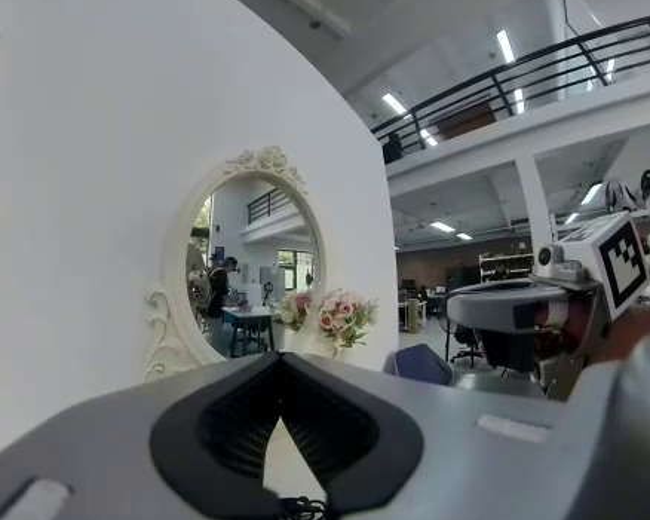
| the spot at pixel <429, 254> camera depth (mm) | 6215 |
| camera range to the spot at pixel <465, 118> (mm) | 2376 |
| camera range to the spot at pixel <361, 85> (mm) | 3634 |
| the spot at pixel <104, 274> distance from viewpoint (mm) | 336 |
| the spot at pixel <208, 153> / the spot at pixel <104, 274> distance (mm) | 407 |
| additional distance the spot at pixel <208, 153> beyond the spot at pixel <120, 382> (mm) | 183 |
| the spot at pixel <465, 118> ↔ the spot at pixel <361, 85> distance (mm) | 2230 |
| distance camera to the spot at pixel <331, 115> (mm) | 956 |
